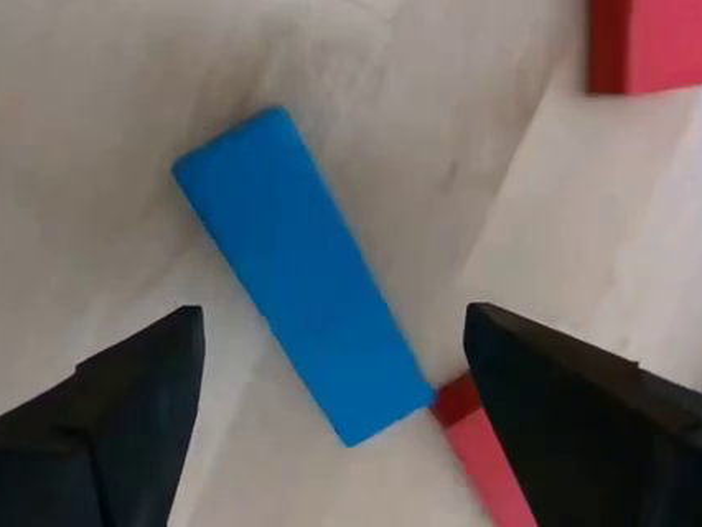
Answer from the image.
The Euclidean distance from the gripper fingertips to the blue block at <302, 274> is 2.2 centimeters.
